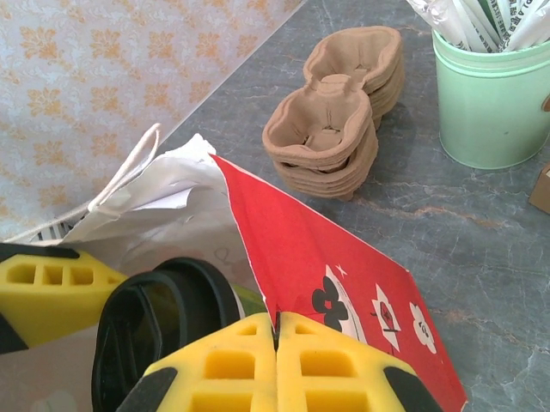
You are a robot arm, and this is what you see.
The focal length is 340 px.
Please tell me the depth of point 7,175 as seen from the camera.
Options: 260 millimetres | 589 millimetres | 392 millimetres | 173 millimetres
589 millimetres
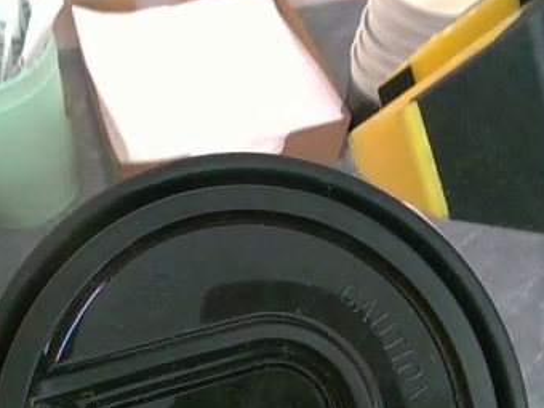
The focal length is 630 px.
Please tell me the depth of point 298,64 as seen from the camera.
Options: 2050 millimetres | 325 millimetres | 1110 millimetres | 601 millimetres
601 millimetres
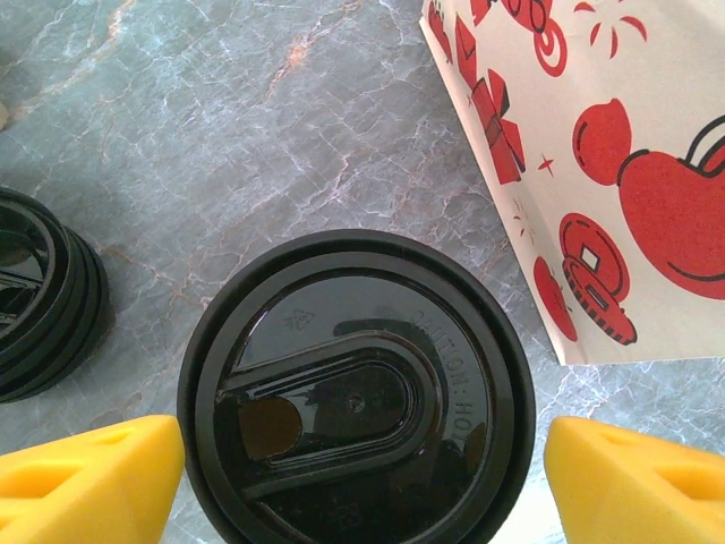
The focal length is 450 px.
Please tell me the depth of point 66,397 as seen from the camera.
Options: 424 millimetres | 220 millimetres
220 millimetres
